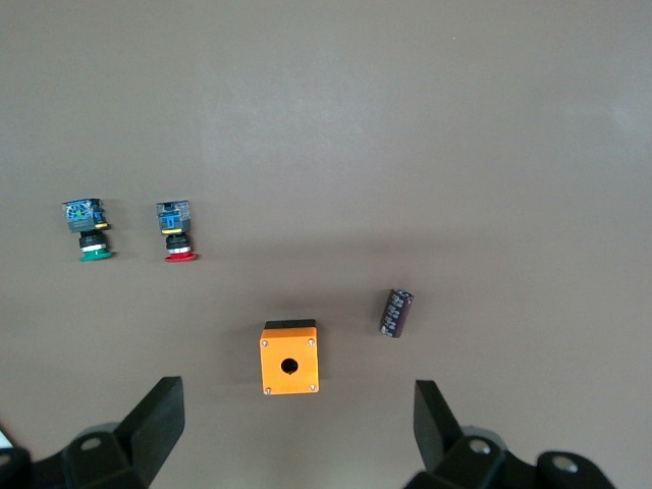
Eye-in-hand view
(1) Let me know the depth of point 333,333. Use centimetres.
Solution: Point 333,333 sits about 56.9 cm away.
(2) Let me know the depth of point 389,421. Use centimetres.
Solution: Estimated at 60.0 cm.
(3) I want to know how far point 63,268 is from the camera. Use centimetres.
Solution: 53.3 cm, roughly.
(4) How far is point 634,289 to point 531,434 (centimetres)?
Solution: Roughly 27.0 cm in a straight line.
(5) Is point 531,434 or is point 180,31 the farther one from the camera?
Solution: Point 531,434 sits farther back.
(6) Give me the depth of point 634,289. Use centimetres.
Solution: Looks like 57.6 cm.
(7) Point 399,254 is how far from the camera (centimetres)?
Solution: The camera is 55.0 cm from point 399,254.
